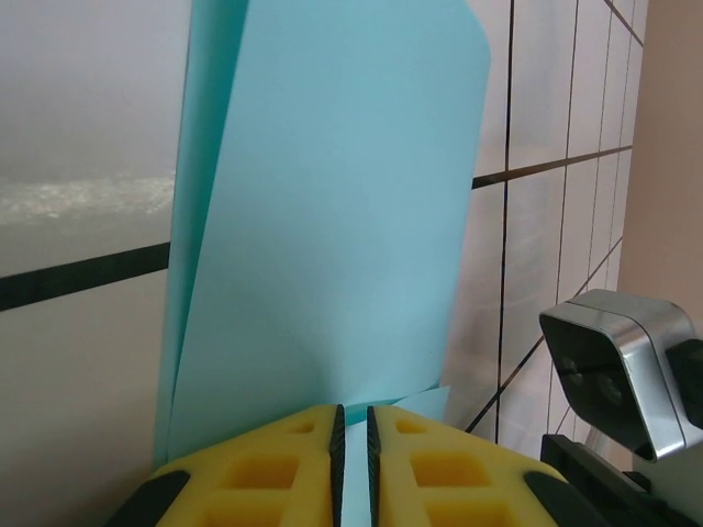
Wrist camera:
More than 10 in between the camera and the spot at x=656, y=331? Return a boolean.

false

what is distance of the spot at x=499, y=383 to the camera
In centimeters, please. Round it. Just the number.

20

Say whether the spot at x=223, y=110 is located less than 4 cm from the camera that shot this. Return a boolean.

false

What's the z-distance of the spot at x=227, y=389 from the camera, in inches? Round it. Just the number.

3

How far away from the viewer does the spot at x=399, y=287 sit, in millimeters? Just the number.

121

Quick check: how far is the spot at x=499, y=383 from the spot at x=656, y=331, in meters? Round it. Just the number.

0.10

